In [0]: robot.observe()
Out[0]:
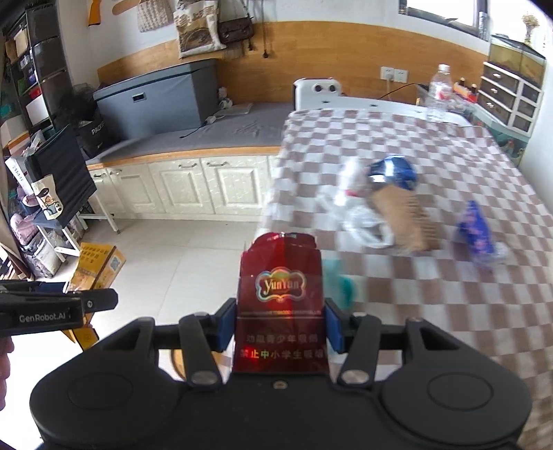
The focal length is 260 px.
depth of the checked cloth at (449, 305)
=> 272 mm
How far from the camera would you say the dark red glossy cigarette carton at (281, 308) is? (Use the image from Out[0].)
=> 118 mm
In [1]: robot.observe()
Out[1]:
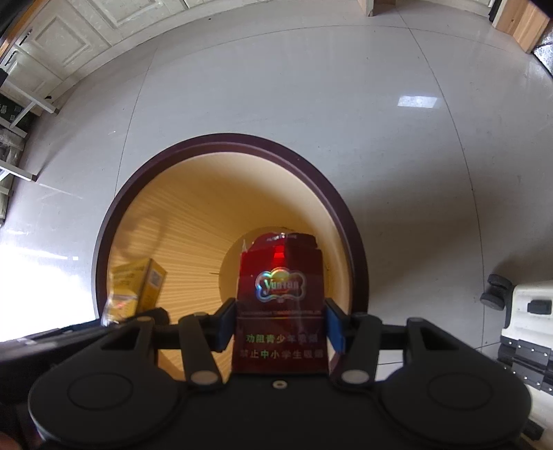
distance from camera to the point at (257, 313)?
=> 118 mm
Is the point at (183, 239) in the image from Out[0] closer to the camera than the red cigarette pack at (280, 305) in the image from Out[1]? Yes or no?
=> No
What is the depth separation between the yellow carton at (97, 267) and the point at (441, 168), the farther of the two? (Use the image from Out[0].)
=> 309 mm
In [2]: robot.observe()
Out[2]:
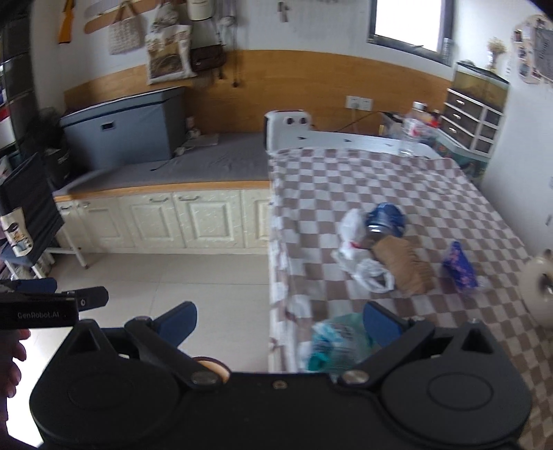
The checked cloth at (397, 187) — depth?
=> 649 mm
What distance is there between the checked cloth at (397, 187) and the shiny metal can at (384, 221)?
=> 267 mm
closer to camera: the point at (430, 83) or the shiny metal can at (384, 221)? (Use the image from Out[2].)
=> The shiny metal can at (384, 221)
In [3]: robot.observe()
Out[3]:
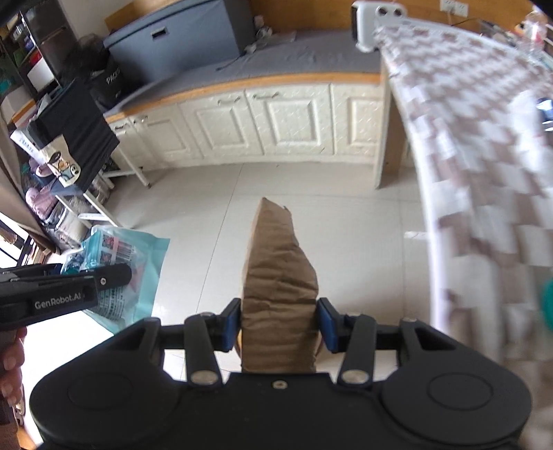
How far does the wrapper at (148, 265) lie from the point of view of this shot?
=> 207 mm
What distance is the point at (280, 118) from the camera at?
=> 999 mm
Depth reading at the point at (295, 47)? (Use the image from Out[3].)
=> 883 mm
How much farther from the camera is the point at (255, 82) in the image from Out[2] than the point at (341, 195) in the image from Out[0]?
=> 908 mm
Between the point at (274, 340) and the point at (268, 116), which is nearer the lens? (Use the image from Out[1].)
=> The point at (274, 340)
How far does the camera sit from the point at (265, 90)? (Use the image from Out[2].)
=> 1319 mm
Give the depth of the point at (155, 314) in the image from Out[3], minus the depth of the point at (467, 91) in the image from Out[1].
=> 569 mm
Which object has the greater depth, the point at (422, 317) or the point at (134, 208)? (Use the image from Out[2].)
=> The point at (134, 208)
